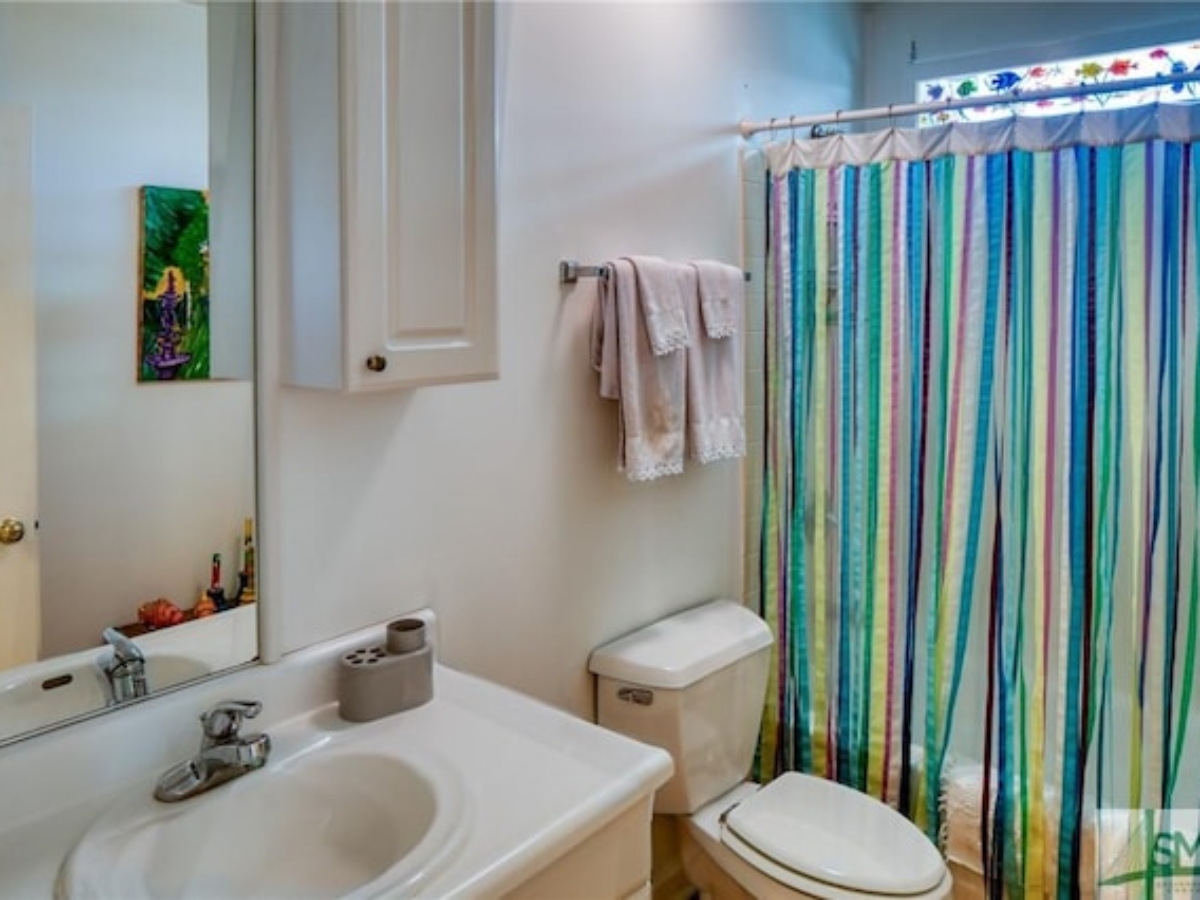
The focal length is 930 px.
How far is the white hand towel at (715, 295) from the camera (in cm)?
198.0
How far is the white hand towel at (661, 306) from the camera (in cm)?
182.8
